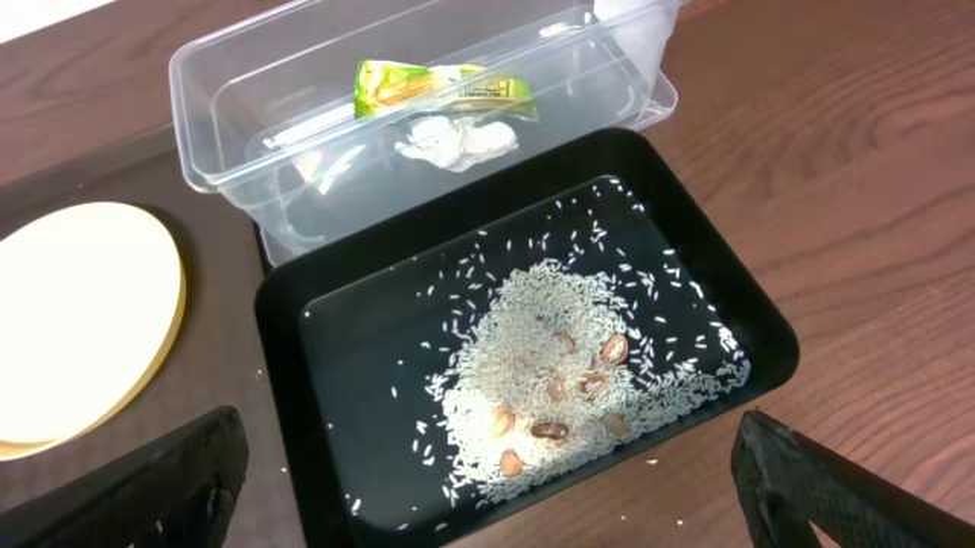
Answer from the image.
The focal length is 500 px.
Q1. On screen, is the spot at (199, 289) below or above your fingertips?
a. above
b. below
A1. a.

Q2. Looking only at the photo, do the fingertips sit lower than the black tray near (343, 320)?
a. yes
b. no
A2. a.

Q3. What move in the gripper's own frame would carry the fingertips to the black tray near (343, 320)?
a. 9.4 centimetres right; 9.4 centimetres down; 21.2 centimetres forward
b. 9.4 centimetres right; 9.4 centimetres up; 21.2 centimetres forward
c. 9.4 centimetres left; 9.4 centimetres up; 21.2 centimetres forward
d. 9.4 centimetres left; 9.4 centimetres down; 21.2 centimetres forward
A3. d.

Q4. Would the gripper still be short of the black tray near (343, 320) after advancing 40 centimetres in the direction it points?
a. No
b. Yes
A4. a.

